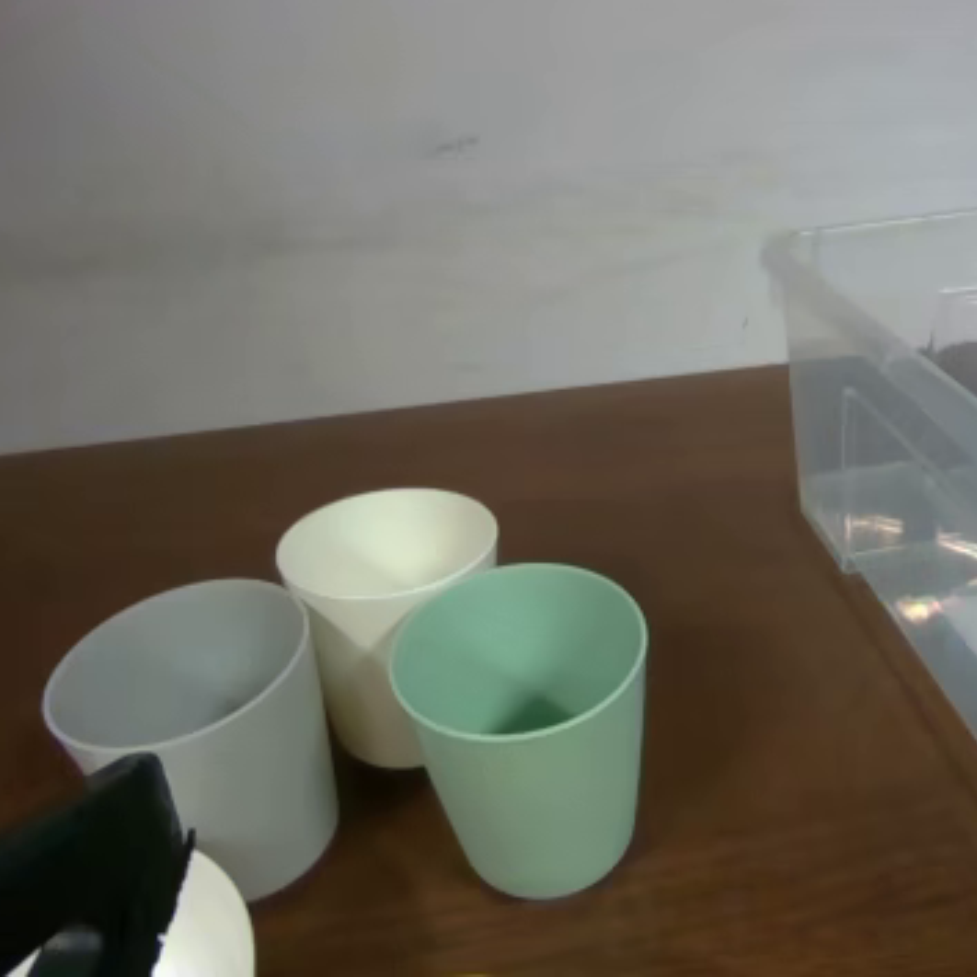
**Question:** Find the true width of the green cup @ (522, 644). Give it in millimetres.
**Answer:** About 62 millimetres

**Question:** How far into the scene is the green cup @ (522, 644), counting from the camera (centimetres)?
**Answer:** About 30.5 centimetres

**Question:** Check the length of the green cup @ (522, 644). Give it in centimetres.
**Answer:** About 10.0 centimetres

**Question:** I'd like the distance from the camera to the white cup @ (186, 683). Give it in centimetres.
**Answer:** About 30.5 centimetres

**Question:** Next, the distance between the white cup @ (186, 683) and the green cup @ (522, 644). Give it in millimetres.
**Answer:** About 116 millimetres

